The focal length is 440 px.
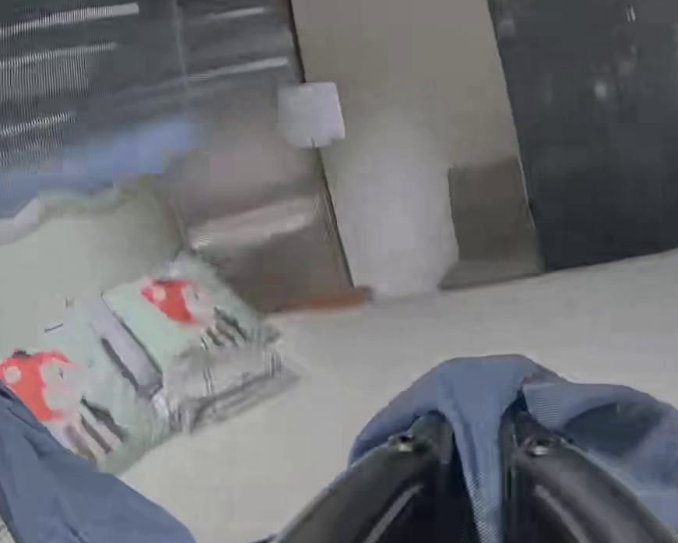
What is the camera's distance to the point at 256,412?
39.29 inches

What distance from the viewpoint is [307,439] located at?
0.830 metres

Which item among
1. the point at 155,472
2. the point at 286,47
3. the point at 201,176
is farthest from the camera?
the point at 286,47

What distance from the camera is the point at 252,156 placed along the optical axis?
246.1 centimetres

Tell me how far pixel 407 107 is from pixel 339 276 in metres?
1.230

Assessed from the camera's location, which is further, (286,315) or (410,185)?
(410,185)

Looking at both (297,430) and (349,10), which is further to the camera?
(349,10)

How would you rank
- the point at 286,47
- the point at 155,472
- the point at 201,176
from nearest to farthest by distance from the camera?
the point at 155,472
the point at 201,176
the point at 286,47

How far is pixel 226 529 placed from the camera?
2.084ft

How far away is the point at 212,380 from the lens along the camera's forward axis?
45.69 inches

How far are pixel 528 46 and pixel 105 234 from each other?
251.5 centimetres

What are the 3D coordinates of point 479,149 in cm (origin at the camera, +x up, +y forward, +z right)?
(78.8, 266.5, 88.4)

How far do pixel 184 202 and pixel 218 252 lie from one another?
0.945ft

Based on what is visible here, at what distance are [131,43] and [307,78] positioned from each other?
1.546 m

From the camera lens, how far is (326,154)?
3.105 meters

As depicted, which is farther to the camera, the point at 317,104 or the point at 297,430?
the point at 317,104

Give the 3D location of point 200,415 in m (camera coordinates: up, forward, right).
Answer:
(-0.330, 0.999, -0.337)

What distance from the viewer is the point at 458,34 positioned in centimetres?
250.2

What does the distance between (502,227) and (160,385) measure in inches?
62.51

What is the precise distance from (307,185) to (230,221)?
0.830 metres

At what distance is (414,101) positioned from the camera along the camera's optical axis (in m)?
2.750

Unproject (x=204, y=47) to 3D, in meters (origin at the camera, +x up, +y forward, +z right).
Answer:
(1.133, 2.146, -0.788)

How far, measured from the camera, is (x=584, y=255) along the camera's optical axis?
101.97 inches
